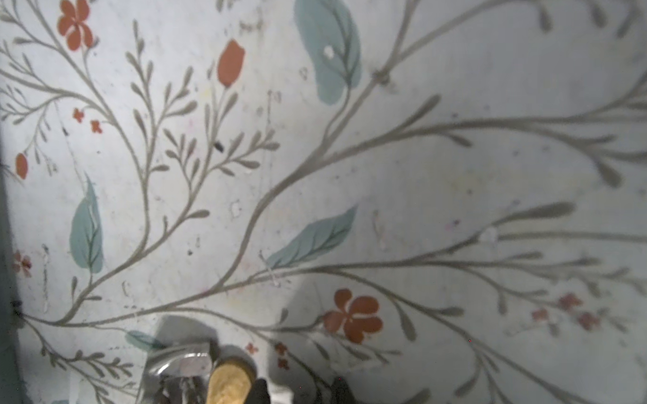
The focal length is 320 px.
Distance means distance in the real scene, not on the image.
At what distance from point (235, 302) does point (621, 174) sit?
0.095 metres

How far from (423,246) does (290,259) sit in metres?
0.034

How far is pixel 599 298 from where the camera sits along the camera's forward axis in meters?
0.072

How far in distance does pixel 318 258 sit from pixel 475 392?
5.2cm

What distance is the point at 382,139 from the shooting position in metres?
0.074

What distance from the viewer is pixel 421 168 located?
74mm

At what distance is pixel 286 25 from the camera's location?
0.239ft

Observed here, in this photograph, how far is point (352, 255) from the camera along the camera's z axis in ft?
0.270

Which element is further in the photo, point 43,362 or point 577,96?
point 43,362

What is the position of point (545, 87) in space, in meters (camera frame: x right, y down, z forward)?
(0.042, -0.021, 0.066)

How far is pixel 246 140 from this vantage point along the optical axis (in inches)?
3.20

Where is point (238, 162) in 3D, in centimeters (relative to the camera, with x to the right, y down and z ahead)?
(-2.3, -1.0, 8.3)

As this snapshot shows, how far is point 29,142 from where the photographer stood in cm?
9.7

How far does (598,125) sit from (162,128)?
0.325ft

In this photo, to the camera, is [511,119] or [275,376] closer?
[511,119]

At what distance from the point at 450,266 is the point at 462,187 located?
18 mm

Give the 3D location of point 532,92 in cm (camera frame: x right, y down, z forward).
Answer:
(4.0, -2.0, 6.6)

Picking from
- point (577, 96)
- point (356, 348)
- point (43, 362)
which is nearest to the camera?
point (577, 96)

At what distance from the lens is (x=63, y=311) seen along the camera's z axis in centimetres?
11.3

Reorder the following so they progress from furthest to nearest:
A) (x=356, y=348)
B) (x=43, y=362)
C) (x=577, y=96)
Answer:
(x=43, y=362) → (x=356, y=348) → (x=577, y=96)

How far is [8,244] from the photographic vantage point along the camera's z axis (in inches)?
4.31

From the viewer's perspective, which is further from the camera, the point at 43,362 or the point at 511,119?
the point at 43,362

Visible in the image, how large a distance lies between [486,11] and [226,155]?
6.4cm
